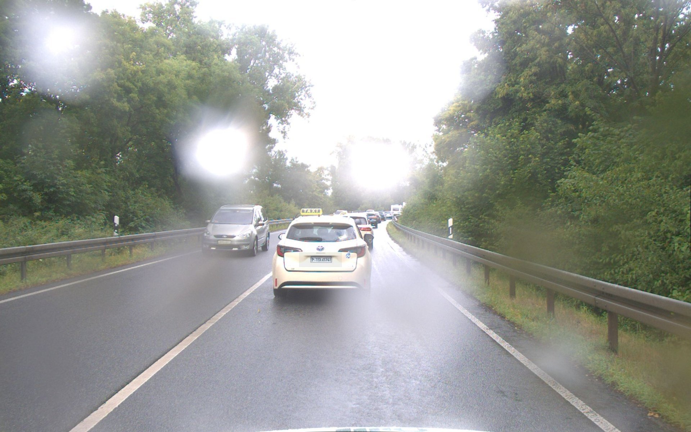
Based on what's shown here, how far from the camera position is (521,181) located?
17269 millimetres

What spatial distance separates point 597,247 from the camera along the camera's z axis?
35.6 ft

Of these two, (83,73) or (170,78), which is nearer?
(83,73)

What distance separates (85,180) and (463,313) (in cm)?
1652

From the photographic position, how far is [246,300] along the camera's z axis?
400 inches

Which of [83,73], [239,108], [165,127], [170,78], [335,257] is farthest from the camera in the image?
[239,108]

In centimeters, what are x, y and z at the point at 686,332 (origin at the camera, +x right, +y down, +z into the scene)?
(292, 100, 506)

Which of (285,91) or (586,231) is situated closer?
(586,231)

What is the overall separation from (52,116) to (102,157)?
5211 millimetres

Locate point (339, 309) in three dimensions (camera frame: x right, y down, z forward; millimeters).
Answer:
(-191, 1500, 9491)

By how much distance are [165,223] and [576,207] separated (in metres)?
19.8

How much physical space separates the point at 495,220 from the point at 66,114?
735 inches

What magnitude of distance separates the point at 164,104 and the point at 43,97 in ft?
35.7

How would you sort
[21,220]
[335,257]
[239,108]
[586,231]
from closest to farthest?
[335,257], [586,231], [21,220], [239,108]

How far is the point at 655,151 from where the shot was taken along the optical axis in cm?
1028

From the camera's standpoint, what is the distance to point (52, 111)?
1995 cm

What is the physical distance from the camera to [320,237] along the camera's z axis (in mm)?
10317

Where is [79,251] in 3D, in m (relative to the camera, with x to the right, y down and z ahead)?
(-6.77, 0.93, 14.48)

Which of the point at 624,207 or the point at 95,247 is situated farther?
the point at 95,247

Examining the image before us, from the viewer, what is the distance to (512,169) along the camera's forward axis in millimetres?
18888

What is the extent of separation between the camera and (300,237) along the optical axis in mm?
10217

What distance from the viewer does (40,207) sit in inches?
754

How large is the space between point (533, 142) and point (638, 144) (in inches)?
239
